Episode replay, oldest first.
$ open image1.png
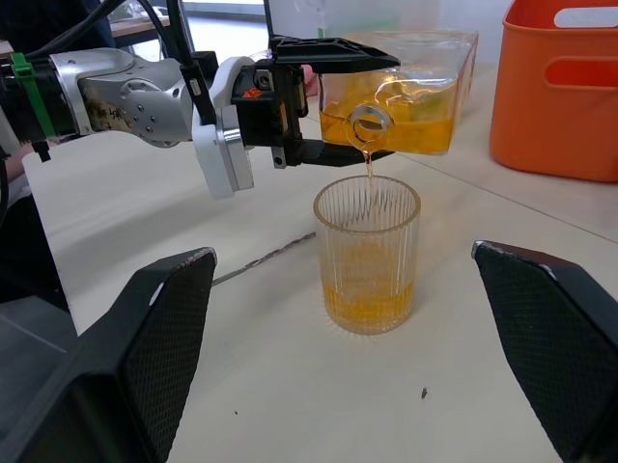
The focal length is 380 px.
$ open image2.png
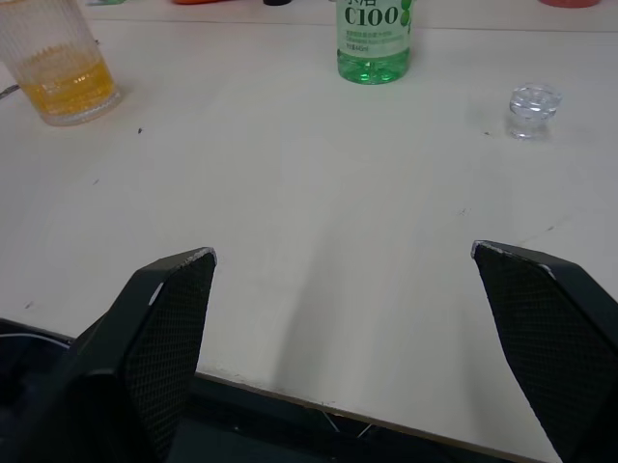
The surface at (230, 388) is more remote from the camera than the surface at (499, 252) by 69mm.
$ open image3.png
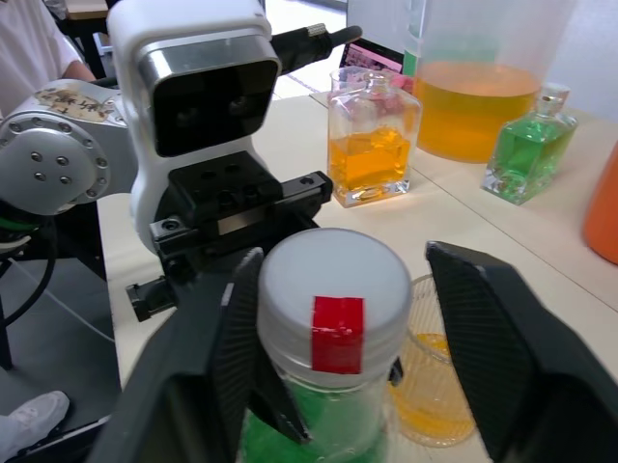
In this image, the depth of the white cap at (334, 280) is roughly 88mm.
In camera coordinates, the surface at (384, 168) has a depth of 438mm.
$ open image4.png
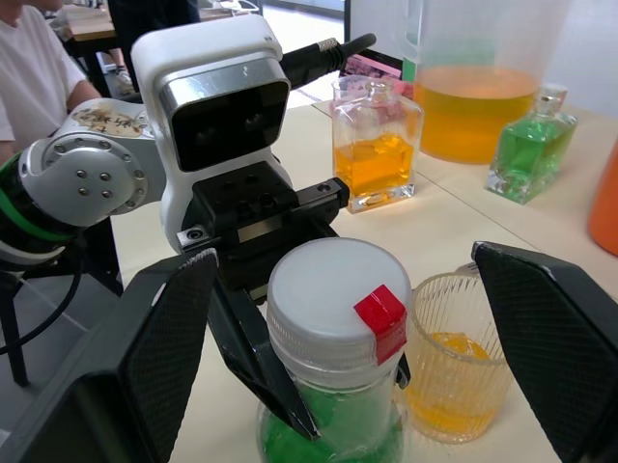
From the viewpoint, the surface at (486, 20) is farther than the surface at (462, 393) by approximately 236mm.
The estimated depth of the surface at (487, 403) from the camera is 217mm.
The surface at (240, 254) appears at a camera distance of 148mm.
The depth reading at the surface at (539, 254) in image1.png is 82mm.
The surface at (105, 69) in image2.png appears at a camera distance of 328mm.
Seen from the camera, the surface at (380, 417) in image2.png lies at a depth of 139mm.
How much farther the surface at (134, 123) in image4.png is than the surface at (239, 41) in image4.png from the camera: 105mm.
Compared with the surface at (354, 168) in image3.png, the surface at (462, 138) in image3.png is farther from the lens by 89mm.
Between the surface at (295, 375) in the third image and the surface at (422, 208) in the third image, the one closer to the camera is the surface at (295, 375) in the third image.
